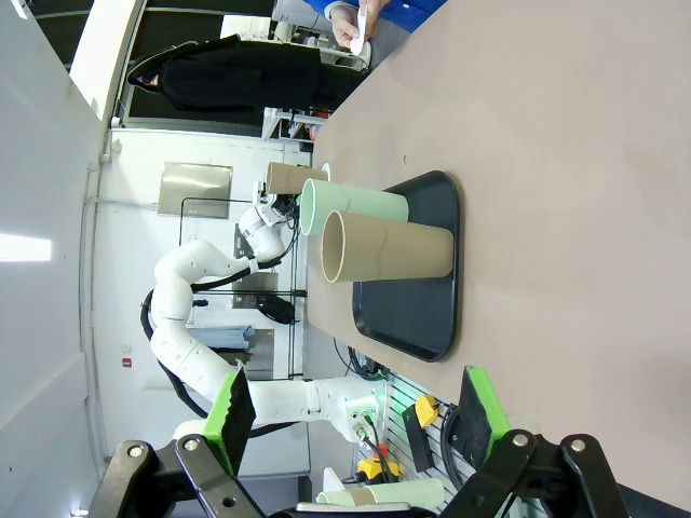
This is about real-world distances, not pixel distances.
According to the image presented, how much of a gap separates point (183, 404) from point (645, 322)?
4.54m

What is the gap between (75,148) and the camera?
2872 millimetres

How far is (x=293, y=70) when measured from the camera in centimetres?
214.5

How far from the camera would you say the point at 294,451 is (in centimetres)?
446.8

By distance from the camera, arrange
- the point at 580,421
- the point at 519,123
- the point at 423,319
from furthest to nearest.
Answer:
the point at 423,319, the point at 519,123, the point at 580,421

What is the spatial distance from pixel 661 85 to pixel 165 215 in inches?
170.64

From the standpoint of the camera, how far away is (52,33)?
2.97 meters

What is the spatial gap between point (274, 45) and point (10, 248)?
222.4 cm

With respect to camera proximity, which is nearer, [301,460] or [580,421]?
[580,421]

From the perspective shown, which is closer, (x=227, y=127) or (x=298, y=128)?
(x=298, y=128)

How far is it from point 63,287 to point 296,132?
2671 mm

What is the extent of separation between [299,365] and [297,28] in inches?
140.50

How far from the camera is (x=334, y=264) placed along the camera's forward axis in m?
0.49

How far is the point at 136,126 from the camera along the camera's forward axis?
3.74m

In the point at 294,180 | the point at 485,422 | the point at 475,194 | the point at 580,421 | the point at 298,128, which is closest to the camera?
the point at 485,422

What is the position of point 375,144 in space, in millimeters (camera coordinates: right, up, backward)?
(53, 254, -748)

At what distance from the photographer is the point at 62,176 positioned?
2694 millimetres

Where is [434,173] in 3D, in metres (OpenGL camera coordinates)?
(0.118, 0.135, -0.516)

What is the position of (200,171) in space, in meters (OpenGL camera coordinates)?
(-1.623, 1.113, -4.008)

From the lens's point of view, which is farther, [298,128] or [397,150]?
[298,128]

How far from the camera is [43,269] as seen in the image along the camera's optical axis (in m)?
2.52

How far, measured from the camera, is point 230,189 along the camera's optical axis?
4.13m

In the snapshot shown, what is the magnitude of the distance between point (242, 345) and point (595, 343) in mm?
3977
